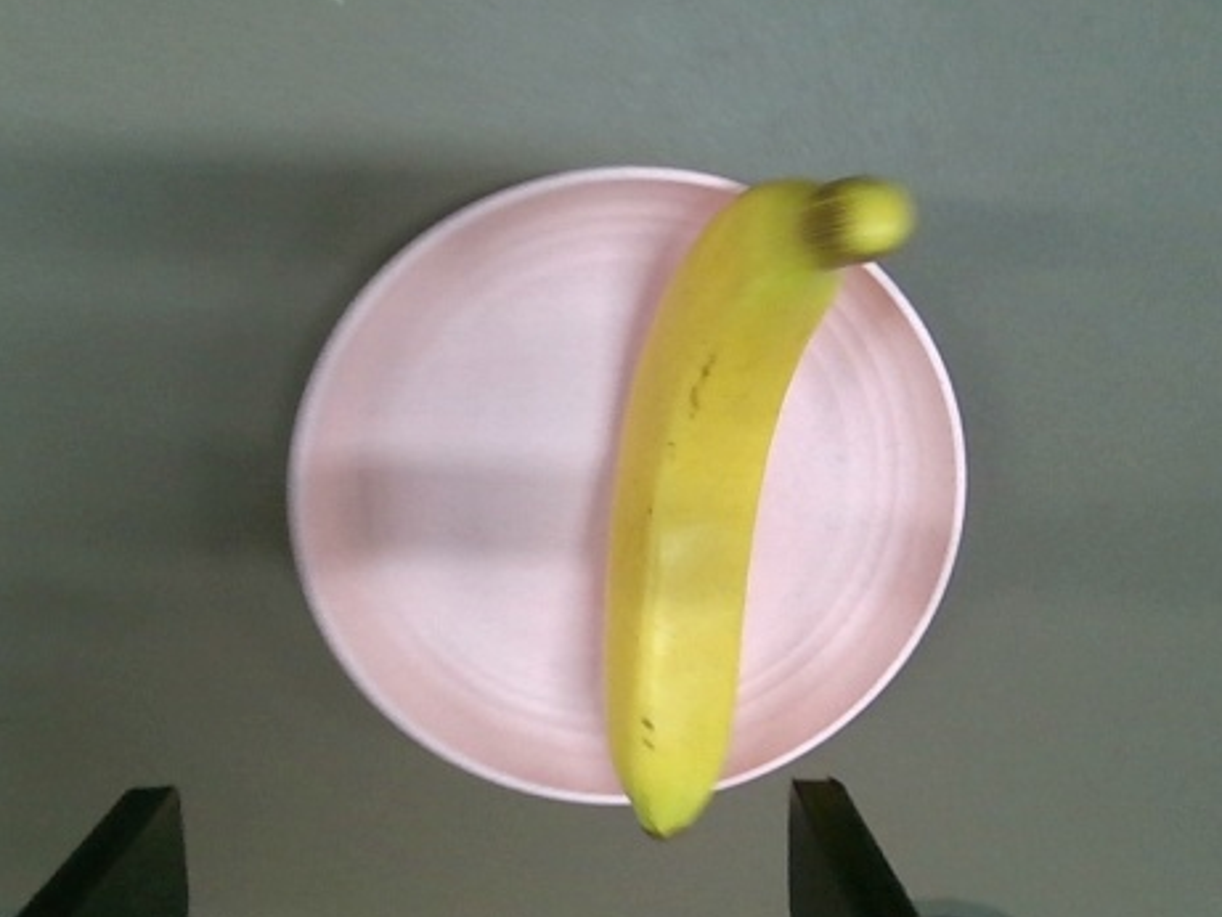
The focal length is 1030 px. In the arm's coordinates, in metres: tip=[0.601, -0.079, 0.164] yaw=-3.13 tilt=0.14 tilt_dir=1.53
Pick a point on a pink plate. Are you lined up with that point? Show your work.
Pink plate: pixel (457, 422)
Spot straight below the gripper: (517, 492)
Error right in the image ≈ -0.017 m
Error up in the image ≈ 0.022 m
Image right, in the arm's axes = (cos(yaw), sin(yaw)) = (cos(-3.13), sin(-3.13)) = (-1.000, -0.012)
Image up, in the arm's axes = (-sin(yaw), cos(yaw)) = (0.012, -1.000)
Move = error right * image right + error up * image up = -0.017 * (-1.000, -0.012) + 0.022 * (0.012, -1.000) = (0.017, -0.022) m
Goal = tip + move = (0.601, -0.079) + (0.017, -0.022) = (0.618, -0.101) m
Length of the move = sqrt(0.017^2 + (-0.022)^2) = 0.028 m
Lined up (within 0.02 m)? 0.028 >= 0.02, so no
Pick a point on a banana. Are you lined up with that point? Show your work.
Banana: pixel (751, 290)
Spot straight below the gripper: (517, 492)
Error right in the image ≈ 0.067 m
Error up in the image ≈ 0.063 m
Image right, in the arm's axes = (cos(yaw), sin(yaw)) = (cos(-3.13), sin(-3.13)) = (-1.000, -0.012)
Image up, in the arm's axes = (-sin(yaw), cos(yaw)) = (0.012, -1.000)
Move = error right * image right + error up * image up = 0.067 * (-1.000, -0.012) + 0.063 * (0.012, -1.000) = (-0.066, -0.064) m
Goal = tip + move = (0.601, -0.079) + (-0.066, -0.064) = (0.535, -0.143) m
Length of the move = sqrt((-0.066)^2 + (-0.064)^2) = 0.092 m
Lined up (within 0.02 m)? 0.092 >= 0.02, so no
